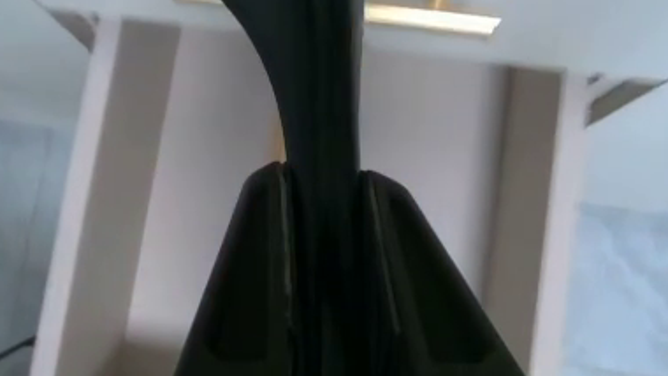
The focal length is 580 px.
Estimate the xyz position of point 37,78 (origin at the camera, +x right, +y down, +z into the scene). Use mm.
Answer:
(-293, -109, 544)

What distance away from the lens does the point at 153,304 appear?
1.771 ft

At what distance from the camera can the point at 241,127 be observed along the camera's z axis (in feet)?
1.855

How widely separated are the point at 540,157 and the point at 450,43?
12.5cm

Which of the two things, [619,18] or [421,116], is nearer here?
[619,18]

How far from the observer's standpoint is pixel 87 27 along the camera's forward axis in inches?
16.69

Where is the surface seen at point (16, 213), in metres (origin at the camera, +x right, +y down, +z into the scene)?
(-0.562, 0.045, 0.966)

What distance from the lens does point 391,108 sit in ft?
1.831

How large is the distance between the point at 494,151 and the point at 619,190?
36.5 centimetres

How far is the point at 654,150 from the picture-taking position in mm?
607

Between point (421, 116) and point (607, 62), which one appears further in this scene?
point (421, 116)

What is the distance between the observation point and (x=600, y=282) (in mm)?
940

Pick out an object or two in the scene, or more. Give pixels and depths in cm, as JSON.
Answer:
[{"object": "drawer", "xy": [113, 257], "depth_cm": 47.6}]

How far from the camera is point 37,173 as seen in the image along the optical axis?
97.2 centimetres

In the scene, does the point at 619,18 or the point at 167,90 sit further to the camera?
the point at 167,90

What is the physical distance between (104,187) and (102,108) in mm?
63

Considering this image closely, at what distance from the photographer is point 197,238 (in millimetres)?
553

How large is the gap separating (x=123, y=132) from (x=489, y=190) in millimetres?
331
